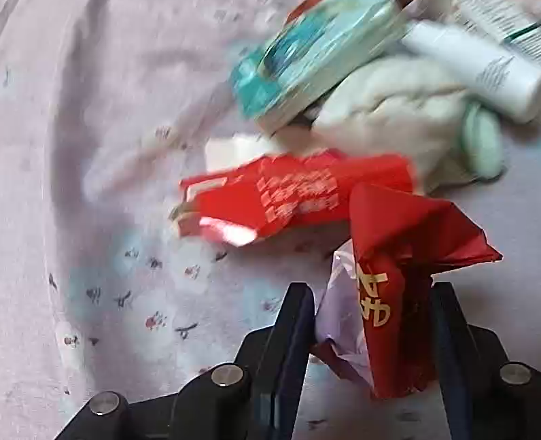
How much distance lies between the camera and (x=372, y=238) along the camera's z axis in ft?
0.290

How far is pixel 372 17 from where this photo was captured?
144 millimetres

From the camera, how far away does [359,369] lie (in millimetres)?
105

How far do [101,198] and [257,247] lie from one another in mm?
75

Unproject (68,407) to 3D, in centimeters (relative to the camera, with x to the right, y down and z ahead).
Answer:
(-8.4, 7.4, 14.1)

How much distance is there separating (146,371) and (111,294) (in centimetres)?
3.3

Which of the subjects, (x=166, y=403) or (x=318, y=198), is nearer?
(x=166, y=403)

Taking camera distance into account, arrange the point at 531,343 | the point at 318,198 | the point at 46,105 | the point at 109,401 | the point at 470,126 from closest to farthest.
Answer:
the point at 109,401 < the point at 318,198 < the point at 531,343 < the point at 470,126 < the point at 46,105

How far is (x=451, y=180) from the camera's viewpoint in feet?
0.563

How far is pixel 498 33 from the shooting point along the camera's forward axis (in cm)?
17.6

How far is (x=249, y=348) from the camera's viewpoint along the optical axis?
3.81 inches

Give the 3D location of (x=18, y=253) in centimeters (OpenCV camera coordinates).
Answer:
(-12.1, 1.8, 17.2)

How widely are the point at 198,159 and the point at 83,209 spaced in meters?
0.057

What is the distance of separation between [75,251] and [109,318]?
30 millimetres

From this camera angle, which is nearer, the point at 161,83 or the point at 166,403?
the point at 166,403

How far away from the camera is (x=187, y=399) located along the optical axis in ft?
0.251

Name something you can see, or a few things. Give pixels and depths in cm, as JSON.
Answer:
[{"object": "red wrapper", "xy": [408, 278], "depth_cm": 9.9}]

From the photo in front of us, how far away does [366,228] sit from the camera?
3.52 inches
